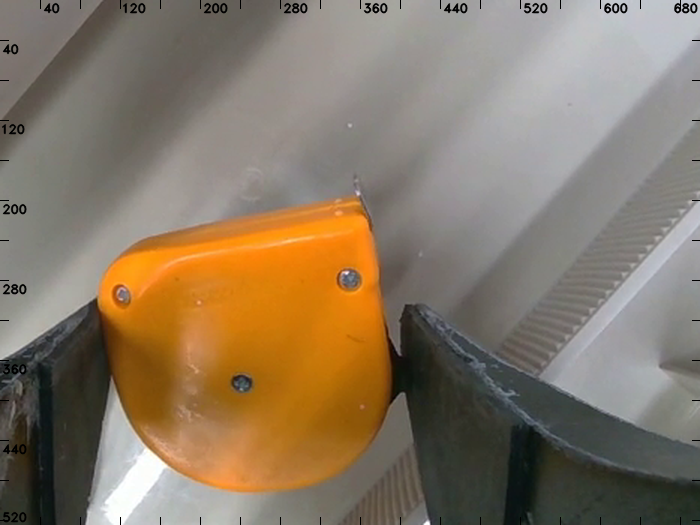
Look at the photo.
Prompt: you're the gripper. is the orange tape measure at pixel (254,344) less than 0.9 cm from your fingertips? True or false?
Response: False

